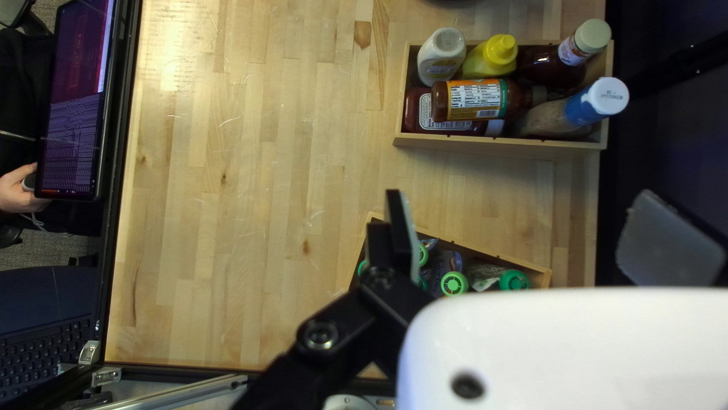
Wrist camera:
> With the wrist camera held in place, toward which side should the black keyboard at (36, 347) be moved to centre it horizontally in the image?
Right.
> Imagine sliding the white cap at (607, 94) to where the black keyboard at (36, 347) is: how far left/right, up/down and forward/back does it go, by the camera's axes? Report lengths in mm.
915 millimetres left / 413 millimetres down / 375 millimetres forward.
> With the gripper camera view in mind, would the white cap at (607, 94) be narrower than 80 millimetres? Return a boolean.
True
